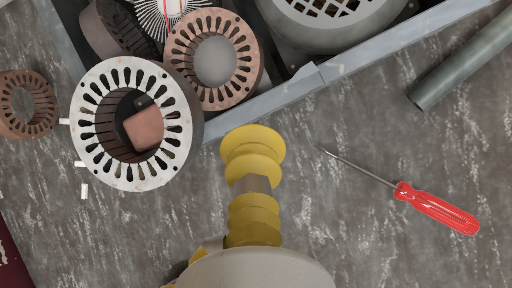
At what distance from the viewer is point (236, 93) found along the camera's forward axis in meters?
0.331

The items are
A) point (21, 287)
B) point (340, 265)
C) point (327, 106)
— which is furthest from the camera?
point (21, 287)

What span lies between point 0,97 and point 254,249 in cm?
53.0

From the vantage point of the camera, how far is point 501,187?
434mm

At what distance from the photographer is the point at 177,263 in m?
0.550

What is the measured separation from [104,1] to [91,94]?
13.1 centimetres

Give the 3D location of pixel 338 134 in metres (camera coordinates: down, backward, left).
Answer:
(-0.013, -0.466, -0.117)

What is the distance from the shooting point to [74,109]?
1.079 ft

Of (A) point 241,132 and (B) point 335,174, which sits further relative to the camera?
(B) point 335,174

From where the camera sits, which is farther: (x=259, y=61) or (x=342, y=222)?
(x=342, y=222)

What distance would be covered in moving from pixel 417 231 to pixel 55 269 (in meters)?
0.622

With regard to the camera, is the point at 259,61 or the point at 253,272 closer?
the point at 253,272

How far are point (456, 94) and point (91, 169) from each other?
448mm

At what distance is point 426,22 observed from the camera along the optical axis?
11.14 inches

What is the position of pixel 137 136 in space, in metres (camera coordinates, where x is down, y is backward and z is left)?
(-0.008, -0.360, 0.130)

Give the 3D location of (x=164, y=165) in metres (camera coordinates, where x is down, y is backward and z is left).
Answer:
(0.021, -0.328, 0.091)

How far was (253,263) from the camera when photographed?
66 millimetres

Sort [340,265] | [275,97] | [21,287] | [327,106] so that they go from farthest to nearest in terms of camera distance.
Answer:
[21,287], [340,265], [327,106], [275,97]

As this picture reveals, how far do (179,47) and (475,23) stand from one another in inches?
14.38

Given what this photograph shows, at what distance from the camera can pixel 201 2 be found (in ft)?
1.170

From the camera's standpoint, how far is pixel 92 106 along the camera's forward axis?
0.324 meters

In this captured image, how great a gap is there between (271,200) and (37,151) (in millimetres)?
612

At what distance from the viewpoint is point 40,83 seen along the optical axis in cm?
52.7
